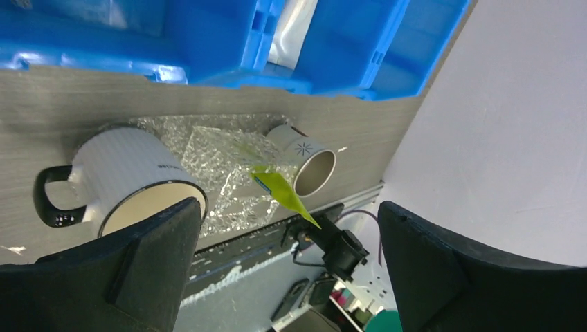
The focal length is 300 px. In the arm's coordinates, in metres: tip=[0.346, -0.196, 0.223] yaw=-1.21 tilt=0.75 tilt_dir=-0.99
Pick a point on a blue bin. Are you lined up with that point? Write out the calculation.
Blue bin: pixel (184, 41)
Where the gripper would land if lowered straight down: (135, 75)
Error right in the image: about 0.033 m
Error up in the image: about 0.033 m
Image right, in the arm's axes = (cos(yaw), sin(yaw)) = (cos(-1.21), sin(-1.21)) = (0.353, -0.936)
Image up, in the arm's axes = (-sin(yaw), cos(yaw)) = (0.936, 0.353)
Move = error right * image right + error up * image up = 0.033 * (0.353, -0.936) + 0.033 * (0.936, 0.353) = (0.043, -0.019) m
Goal = tip + move = (0.346, -0.196) + (0.043, -0.019) = (0.389, -0.215) m
Length of the move = sqrt(0.043^2 + (-0.019)^2) = 0.047 m
Lined up (within 0.02 m)? 0.047 >= 0.02, so no
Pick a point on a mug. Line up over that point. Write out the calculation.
Mug: pixel (129, 179)
Where the gripper would land if lowered straight down: (135, 75)
Error right in the image: about -0.049 m
Error up in the image: about -0.040 m
Image right, in the arm's axes = (cos(yaw), sin(yaw)) = (cos(-1.21), sin(-1.21)) = (0.353, -0.936)
Image up, in the arm's axes = (-sin(yaw), cos(yaw)) = (0.936, 0.353)
Move = error right * image right + error up * image up = -0.049 * (0.353, -0.936) + (-0.040) * (0.936, 0.353) = (-0.055, 0.032) m
Goal = tip + move = (0.346, -0.196) + (-0.055, 0.032) = (0.291, -0.164) m
Length of the move = sqrt((-0.055)^2 + 0.032^2) = 0.064 m
Lined up to begin with (within 0.02 m)? 0.064 >= 0.02, so no
